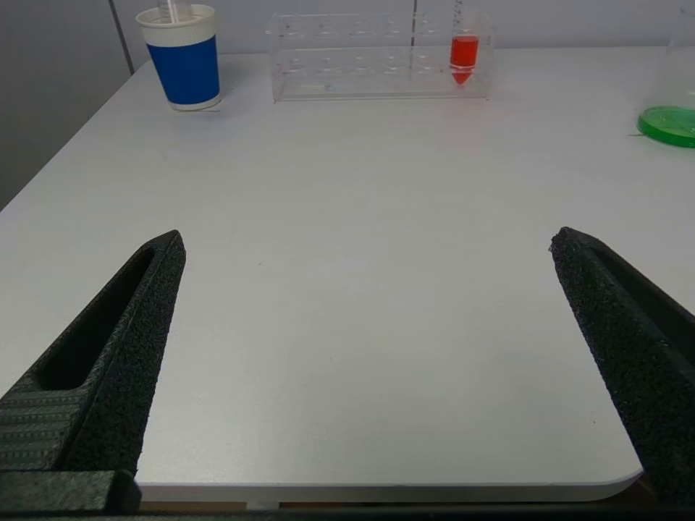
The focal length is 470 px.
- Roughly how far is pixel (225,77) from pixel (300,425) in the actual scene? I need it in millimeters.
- Straight line: 497 mm.
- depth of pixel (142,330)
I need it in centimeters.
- Around 9.1 cm.
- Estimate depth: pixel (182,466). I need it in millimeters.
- It's about 214 mm away.
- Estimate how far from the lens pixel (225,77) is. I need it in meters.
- 0.589 m or so.
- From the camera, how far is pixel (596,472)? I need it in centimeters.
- Pixel (596,472) sits about 20.9 cm away.
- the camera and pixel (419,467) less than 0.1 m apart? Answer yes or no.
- no
